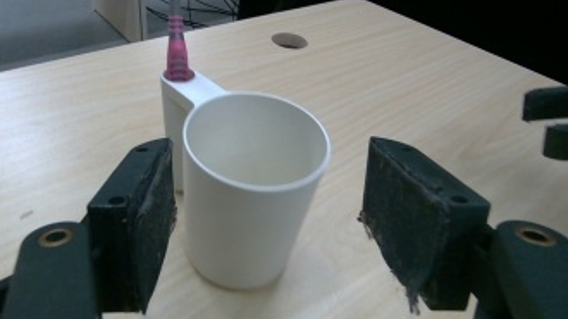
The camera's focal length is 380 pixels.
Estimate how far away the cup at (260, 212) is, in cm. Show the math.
Actual span ≈ 11.3 cm
Edge pixels: (240, 92), (272, 280)
Span in the image = √((272 - 240)² + (280 - 92)²) = 191 px
Depth = focal length × actual span / span in the image = 380 × 11.3 / 191 = 22.5 cm
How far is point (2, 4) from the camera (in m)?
2.018
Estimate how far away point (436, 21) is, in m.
1.193
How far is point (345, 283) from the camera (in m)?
0.236
